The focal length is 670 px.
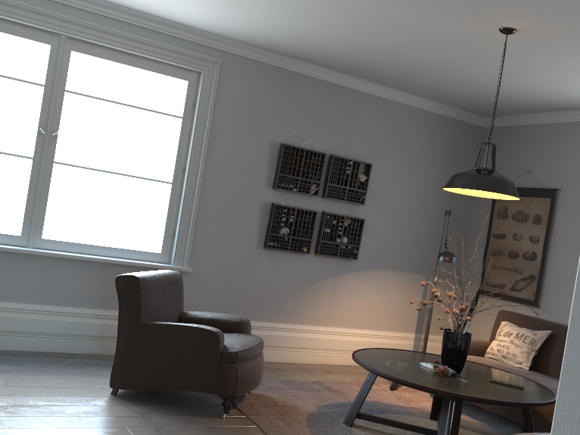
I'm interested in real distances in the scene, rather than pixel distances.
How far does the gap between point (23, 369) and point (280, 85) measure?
320cm

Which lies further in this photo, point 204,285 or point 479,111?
point 479,111

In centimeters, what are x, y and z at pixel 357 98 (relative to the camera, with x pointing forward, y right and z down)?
(648, 65, -114)

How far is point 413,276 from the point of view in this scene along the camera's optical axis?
6975mm

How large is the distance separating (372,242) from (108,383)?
3086mm

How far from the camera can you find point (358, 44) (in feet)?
17.2

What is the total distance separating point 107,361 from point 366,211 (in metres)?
2.85

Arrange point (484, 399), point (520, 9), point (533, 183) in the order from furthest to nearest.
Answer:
point (533, 183) → point (520, 9) → point (484, 399)

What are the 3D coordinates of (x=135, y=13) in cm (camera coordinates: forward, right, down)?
(530, -122, -161)

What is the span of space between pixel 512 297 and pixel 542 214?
33.8 inches

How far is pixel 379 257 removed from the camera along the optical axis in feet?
22.1

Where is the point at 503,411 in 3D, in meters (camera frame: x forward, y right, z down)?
(4.89, 1.55, 1.42)

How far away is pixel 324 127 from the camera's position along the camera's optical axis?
632 centimetres

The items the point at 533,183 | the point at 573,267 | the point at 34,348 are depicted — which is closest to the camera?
the point at 34,348

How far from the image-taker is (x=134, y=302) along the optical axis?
4.27 meters

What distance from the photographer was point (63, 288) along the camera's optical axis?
523cm

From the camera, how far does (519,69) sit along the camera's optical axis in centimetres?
524

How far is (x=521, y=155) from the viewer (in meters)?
6.83

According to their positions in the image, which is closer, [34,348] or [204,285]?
[34,348]

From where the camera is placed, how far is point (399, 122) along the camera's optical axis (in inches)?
266

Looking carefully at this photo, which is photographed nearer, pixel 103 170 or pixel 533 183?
pixel 103 170

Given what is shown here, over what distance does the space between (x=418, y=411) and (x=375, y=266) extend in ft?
6.17

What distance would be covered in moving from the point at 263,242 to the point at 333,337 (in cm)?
122
